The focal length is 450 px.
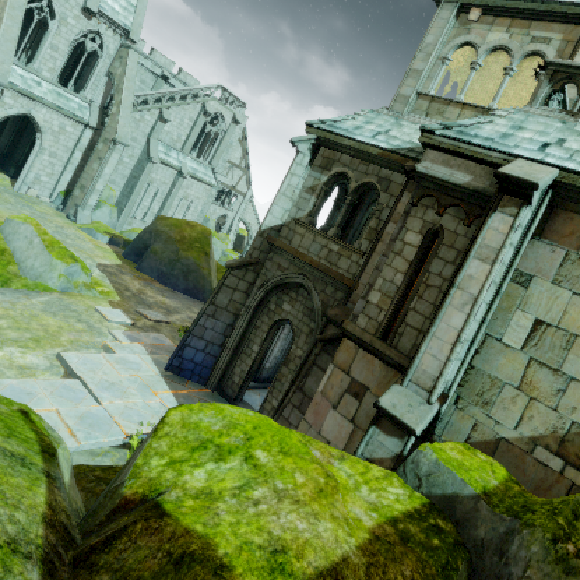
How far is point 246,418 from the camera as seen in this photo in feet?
12.7

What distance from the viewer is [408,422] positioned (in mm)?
7079

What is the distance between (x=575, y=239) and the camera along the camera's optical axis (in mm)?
7032

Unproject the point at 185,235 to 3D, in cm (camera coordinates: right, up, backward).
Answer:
(-596, 327, -2628)

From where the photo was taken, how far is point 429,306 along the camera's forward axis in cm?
836

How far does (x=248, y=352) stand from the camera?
45.2 ft

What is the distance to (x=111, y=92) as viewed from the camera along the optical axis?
3369cm

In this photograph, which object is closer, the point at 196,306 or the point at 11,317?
the point at 11,317

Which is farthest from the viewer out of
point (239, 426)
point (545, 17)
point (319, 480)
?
point (545, 17)

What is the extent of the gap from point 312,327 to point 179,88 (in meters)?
29.2

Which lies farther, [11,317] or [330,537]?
[11,317]

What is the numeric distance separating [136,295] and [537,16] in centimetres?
1837

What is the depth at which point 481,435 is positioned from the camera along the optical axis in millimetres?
7509

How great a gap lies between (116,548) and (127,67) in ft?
105

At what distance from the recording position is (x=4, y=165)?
34402mm

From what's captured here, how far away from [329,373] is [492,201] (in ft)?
15.2

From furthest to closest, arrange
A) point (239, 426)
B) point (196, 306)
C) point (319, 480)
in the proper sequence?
point (196, 306), point (239, 426), point (319, 480)

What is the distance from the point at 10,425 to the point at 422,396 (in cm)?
584

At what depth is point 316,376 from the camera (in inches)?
395

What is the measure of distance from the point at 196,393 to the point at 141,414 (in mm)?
2391

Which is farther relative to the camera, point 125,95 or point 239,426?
point 125,95

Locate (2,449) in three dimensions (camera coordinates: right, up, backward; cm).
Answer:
(-159, -87, -278)

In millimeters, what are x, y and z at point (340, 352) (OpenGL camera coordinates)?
(1055, -1236, -9244)
